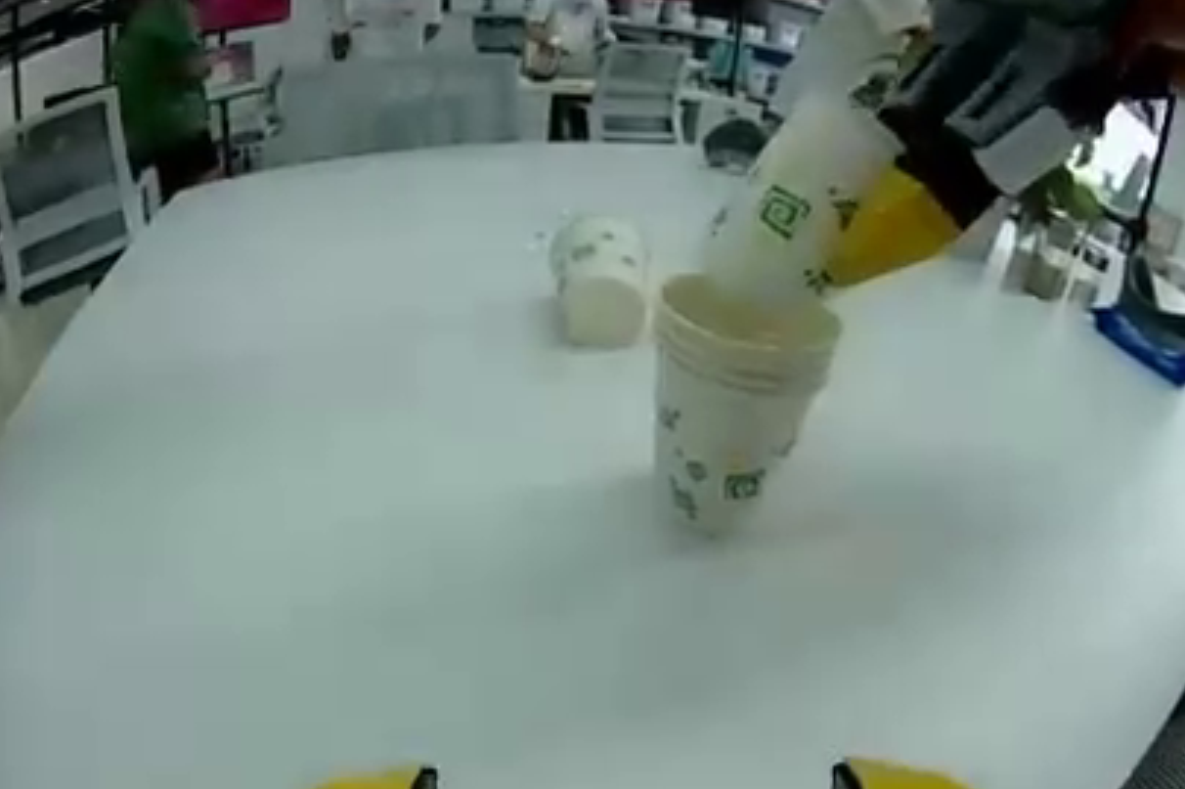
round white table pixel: column 268, row 514
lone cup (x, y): column 602, row 277
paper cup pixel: column 805, row 195
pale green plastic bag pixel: Can't see any pale green plastic bag
